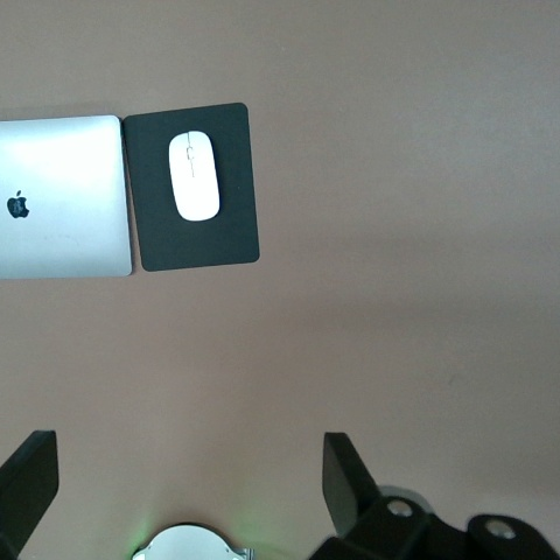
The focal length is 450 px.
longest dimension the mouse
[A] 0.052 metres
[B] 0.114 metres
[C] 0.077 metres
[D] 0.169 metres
B
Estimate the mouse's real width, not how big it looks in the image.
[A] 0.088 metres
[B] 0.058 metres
B
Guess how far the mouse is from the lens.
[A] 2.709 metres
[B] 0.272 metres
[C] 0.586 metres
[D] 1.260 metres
C
